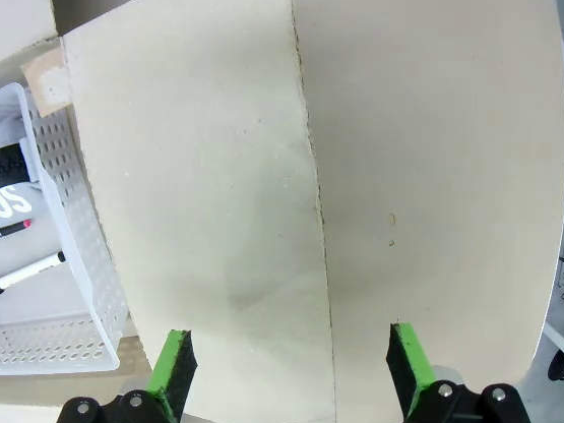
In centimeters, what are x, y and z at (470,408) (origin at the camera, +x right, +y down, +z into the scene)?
(5.6, 5.7, 8.8)

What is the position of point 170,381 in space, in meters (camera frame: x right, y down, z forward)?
(-0.037, 0.057, 0.111)

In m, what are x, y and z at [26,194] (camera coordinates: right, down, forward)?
(-0.237, -0.019, 0.289)

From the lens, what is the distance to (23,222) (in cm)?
30.5

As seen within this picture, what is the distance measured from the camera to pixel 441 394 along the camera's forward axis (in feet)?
0.303

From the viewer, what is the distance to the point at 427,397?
0.092 m

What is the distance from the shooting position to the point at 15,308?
1.134ft

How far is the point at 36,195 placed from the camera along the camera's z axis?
29.3cm

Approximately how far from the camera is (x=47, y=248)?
12.65 inches

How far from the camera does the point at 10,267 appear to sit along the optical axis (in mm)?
327

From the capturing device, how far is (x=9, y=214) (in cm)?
29.3

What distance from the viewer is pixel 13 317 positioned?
1.148 feet
